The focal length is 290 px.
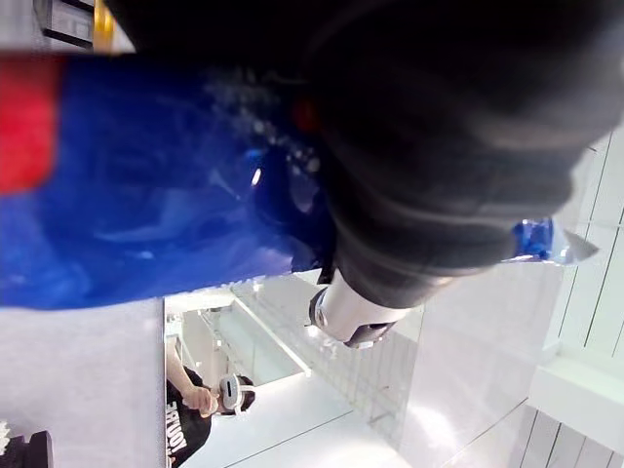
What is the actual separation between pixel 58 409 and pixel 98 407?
0.039 m

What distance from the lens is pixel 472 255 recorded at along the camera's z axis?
67 mm

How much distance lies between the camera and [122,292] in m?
0.063

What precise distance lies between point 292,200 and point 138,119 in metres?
0.029

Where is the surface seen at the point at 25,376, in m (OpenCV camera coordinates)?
(-0.313, 0.138, 0.302)

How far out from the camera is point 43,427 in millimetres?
318

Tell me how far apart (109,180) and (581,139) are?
0.258 ft

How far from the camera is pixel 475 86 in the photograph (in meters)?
0.044

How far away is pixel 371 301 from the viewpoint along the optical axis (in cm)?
8.4

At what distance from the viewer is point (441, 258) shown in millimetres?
66

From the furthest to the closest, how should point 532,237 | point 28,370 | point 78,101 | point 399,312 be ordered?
point 28,370 → point 532,237 → point 399,312 → point 78,101

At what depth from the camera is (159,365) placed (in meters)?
0.382

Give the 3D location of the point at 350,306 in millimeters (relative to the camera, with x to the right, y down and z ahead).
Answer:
(9, 19, 91)

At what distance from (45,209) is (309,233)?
48 millimetres

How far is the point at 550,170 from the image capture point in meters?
0.056

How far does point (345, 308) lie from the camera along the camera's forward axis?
94 millimetres

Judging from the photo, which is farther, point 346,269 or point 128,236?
point 346,269

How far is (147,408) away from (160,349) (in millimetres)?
81

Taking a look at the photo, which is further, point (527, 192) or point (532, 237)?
point (532, 237)

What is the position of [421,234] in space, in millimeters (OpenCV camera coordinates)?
(22, -2, 64)

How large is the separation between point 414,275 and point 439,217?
0.051ft

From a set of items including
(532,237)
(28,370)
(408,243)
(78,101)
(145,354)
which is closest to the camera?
(78,101)

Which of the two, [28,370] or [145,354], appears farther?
[145,354]
